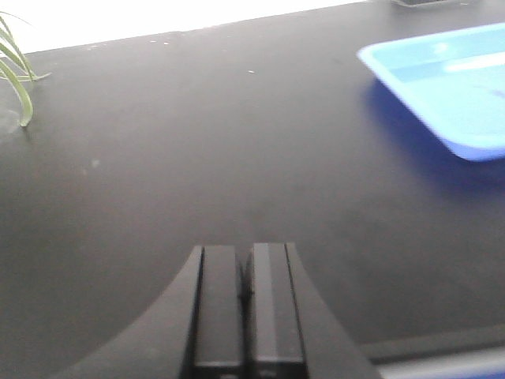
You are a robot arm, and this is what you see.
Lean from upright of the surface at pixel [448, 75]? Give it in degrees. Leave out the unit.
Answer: 89
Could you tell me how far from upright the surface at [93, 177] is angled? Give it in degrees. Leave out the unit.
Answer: 90
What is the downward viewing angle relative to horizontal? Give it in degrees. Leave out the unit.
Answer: 38
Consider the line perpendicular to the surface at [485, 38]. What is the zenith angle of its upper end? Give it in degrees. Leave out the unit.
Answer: 80
